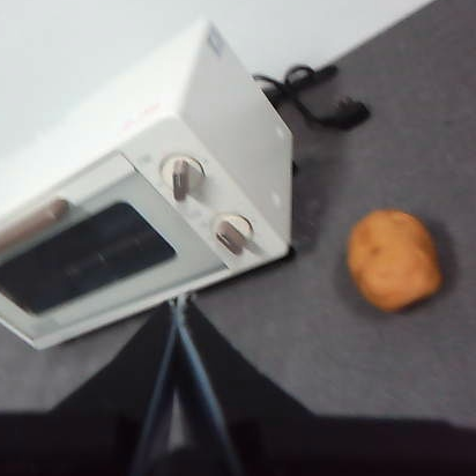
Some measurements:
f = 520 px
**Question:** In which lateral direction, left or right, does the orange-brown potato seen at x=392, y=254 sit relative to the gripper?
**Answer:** Right.

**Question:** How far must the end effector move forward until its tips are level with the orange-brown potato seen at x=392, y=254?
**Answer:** 21.7cm.

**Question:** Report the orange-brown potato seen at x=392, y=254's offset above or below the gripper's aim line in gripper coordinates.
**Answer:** Down 8.9cm.

